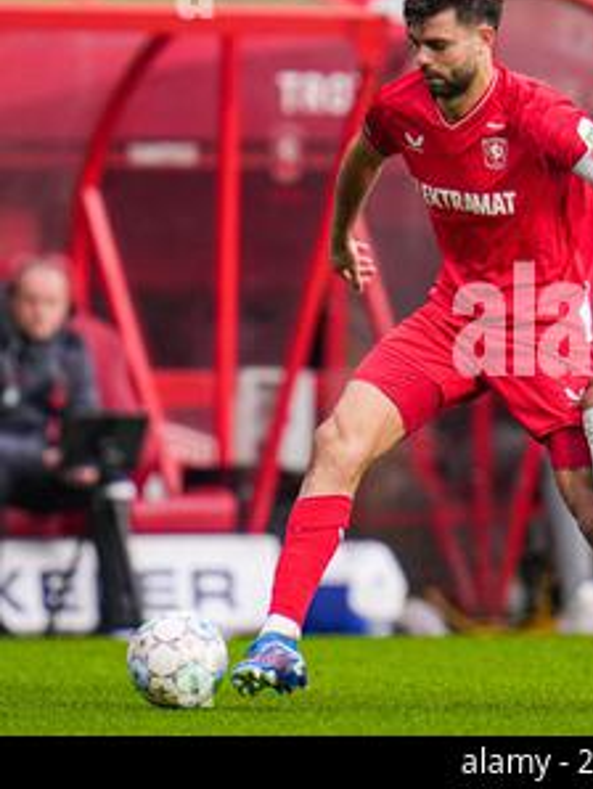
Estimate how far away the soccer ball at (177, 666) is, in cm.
950.8
